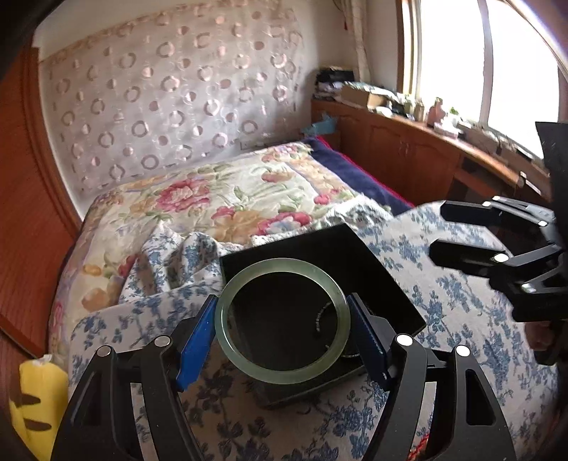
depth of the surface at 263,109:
1.69 metres
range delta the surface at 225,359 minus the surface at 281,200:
-0.67 metres
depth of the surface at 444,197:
1.03 metres
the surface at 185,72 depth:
1.21 metres
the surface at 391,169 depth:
1.36 metres
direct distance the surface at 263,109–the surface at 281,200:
1.34 metres
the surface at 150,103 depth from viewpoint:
1.24 metres
